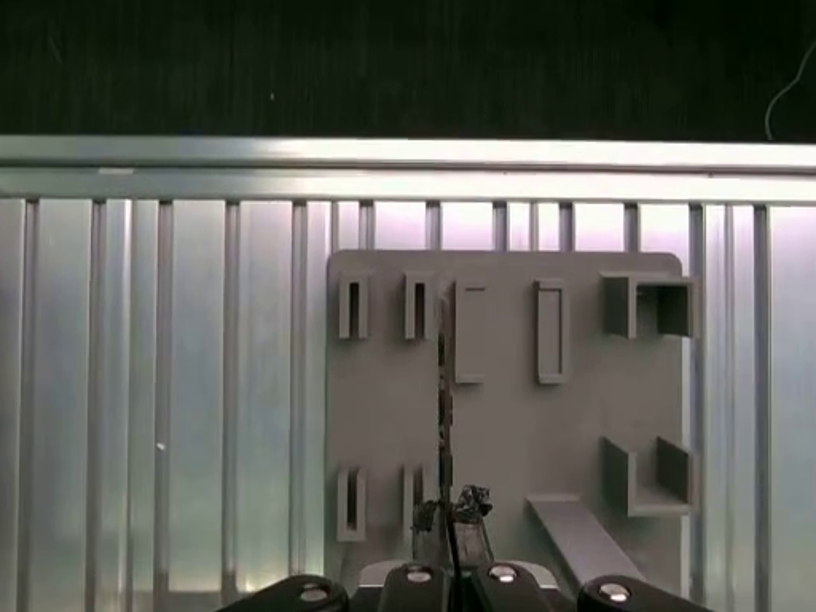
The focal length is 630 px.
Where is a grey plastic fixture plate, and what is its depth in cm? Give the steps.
Location: (564, 354)
Edges: (326, 417), (679, 421)
Span in pixels = √((679 - 326)² + (421 - 417)²) = 353 px
Real span ≈ 20.6 cm
Depth = focal length × real span / span in pixels = 630 × 20.6 / 353 = 36.8 cm
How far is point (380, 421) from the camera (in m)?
0.366
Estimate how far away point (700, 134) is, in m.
1.214
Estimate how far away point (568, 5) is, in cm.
120.4
